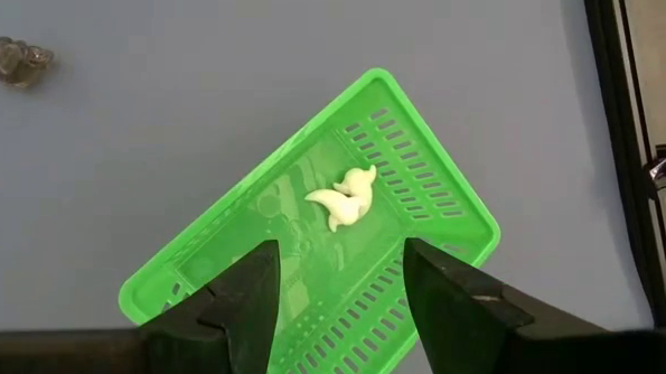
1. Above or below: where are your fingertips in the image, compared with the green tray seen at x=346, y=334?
above
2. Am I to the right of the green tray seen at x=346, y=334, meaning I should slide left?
no
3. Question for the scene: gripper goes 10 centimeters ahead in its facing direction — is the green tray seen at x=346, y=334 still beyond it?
no
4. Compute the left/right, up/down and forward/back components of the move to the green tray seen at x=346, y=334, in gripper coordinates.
right by 1.1 centimeters, down by 8.0 centimeters, forward by 6.4 centimeters
